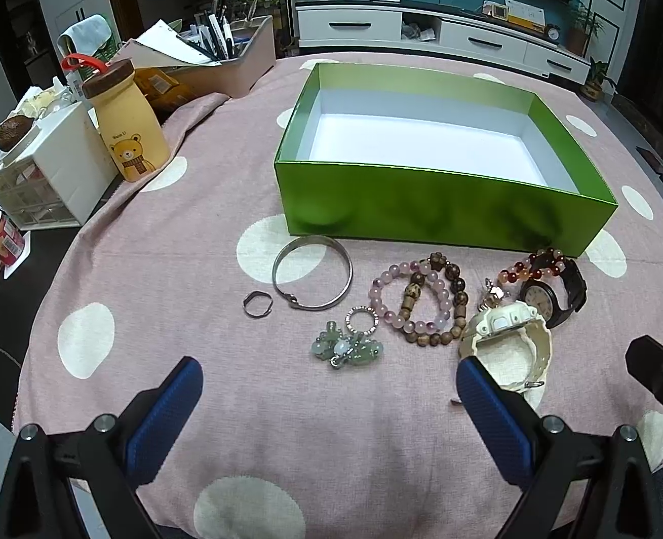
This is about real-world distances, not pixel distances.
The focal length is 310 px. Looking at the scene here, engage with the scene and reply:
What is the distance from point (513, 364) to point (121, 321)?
30.0 cm

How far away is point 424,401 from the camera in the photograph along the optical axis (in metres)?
0.176

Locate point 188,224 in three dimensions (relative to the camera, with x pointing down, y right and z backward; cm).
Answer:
(-4.2, -13.1, -26.3)

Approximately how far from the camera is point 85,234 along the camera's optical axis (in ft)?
0.774

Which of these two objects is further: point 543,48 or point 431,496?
point 543,48

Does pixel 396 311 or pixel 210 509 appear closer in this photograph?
pixel 210 509

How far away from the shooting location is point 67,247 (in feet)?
0.848

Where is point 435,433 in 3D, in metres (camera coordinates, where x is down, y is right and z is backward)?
(0.100, 0.064, -0.164)

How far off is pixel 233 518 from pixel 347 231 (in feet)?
0.718

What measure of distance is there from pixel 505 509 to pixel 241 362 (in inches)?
7.97

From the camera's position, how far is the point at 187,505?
13.7 centimetres

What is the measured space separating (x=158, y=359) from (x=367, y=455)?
156 mm

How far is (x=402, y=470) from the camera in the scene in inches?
5.99

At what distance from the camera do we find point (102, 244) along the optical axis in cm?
25.4

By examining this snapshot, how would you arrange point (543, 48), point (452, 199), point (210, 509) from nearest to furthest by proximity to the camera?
1. point (210, 509)
2. point (452, 199)
3. point (543, 48)

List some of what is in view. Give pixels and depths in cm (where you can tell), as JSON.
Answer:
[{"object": "smooth silver bangle", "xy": [312, 272]}, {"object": "round worktop", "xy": [136, 273], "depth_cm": 23.5}, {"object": "small dark ring", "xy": [256, 303]}, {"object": "shallow rectangular box", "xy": [435, 212], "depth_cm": 21.2}]

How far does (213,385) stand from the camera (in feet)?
0.603

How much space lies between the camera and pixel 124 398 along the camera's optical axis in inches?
6.85
